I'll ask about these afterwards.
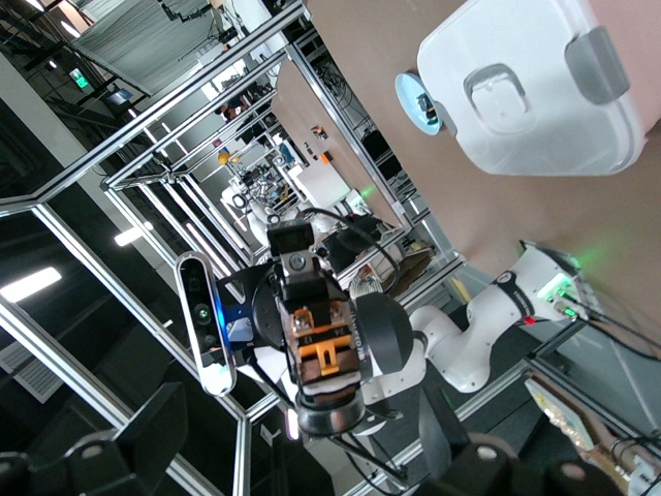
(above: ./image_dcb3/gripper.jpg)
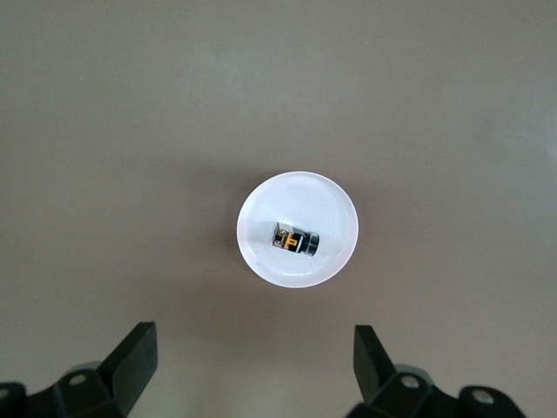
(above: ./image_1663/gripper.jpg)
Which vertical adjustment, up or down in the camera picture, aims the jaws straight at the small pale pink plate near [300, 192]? up
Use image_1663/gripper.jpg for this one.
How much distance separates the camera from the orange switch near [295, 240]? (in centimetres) ~49.6cm
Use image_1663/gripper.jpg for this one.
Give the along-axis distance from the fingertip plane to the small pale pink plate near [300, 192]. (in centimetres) ~35.4cm
